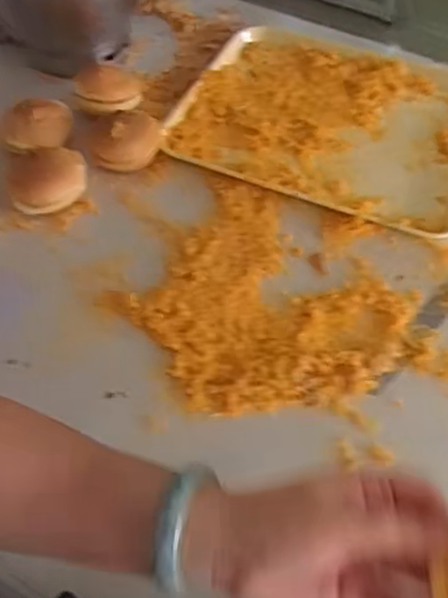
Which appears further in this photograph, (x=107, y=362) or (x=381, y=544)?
(x=107, y=362)

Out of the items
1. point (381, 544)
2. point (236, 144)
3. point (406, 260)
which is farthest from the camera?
point (236, 144)

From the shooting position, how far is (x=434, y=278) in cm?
71.6

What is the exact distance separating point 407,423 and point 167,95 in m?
0.530

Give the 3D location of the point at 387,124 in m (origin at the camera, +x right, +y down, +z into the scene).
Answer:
(0.211, -0.225, 0.853)

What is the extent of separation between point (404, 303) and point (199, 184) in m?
0.281

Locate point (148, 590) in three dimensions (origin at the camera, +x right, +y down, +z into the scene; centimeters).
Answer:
(-5.8, 22.8, 56.3)

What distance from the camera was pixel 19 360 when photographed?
0.690 meters

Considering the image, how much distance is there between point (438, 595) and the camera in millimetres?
339

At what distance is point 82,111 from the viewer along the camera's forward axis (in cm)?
85.4

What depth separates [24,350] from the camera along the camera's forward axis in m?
0.696

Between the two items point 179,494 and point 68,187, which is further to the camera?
point 68,187

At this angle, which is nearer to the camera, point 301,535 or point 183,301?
point 301,535

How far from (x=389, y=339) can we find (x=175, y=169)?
33.6 centimetres

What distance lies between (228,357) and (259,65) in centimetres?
46.3

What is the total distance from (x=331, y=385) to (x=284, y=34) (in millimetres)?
548

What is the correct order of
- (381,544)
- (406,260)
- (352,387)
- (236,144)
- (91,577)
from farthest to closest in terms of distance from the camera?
(236,144) → (406,260) → (352,387) → (91,577) → (381,544)

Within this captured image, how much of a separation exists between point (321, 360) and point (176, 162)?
31.6 centimetres

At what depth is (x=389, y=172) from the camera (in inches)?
31.38

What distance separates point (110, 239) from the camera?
0.769m

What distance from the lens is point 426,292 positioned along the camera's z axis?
0.706 meters

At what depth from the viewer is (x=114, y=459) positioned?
41.1 centimetres

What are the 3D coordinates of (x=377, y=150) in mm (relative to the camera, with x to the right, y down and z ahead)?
(190, -184, 823)
